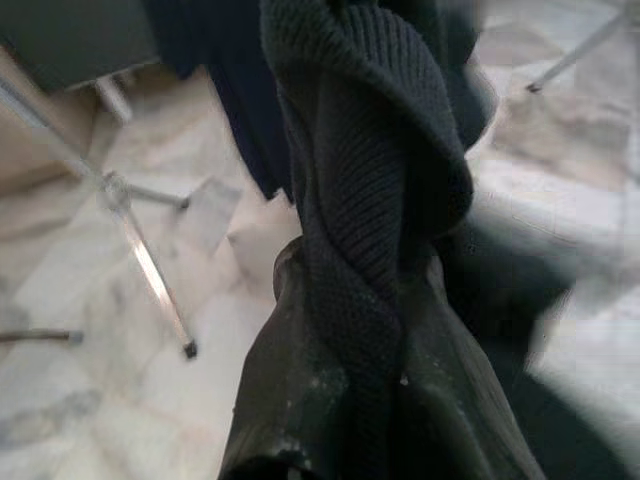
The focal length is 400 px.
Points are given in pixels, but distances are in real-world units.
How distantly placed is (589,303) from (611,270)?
9.1 cm

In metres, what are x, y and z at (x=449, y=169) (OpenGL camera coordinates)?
(0.021, 0.012, -0.064)

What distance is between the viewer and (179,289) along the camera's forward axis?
0.934 meters

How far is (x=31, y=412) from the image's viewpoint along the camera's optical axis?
0.840 metres

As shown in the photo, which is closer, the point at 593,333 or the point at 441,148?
the point at 441,148

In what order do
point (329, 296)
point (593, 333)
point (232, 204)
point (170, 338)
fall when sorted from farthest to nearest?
point (232, 204), point (170, 338), point (593, 333), point (329, 296)

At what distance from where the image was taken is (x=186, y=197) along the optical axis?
3.624ft

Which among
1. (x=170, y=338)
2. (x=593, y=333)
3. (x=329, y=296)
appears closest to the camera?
(x=329, y=296)

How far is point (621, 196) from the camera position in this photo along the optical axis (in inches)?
33.33

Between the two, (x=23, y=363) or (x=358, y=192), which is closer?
(x=358, y=192)

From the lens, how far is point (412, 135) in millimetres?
60

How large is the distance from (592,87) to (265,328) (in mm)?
1294

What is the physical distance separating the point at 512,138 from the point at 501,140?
0.027 m

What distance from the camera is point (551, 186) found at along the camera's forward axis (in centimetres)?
88.8

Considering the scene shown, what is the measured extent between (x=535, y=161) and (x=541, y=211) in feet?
0.483

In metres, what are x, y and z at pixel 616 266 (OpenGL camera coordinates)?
(0.591, -0.043, -0.776)

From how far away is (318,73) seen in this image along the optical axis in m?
0.060

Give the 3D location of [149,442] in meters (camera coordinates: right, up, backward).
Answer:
(-0.318, -0.379, -0.764)

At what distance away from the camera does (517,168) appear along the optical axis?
93.2 centimetres

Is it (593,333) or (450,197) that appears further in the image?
(593,333)

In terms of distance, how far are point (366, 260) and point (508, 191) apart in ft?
3.129

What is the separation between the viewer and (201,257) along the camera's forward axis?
0.975m

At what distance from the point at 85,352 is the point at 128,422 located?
20.8 centimetres
